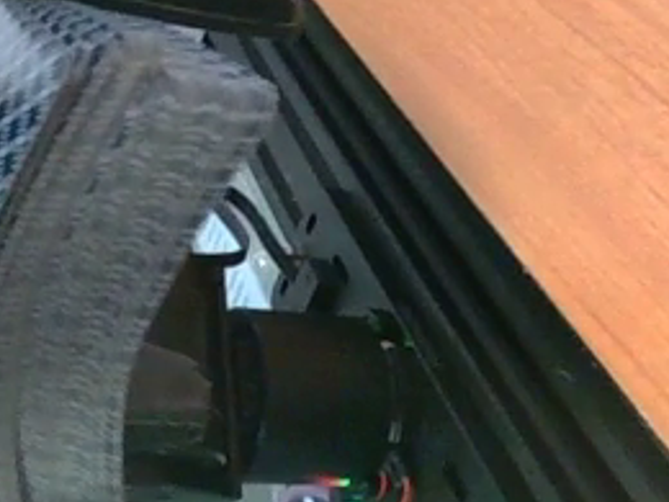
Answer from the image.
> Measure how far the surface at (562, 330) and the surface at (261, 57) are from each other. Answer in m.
0.255
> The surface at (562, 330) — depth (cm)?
34.5
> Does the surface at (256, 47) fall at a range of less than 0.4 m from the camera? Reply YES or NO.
NO
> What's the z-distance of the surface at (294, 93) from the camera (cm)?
49.5
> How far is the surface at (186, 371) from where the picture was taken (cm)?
31.4
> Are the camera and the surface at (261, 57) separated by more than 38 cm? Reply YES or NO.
YES
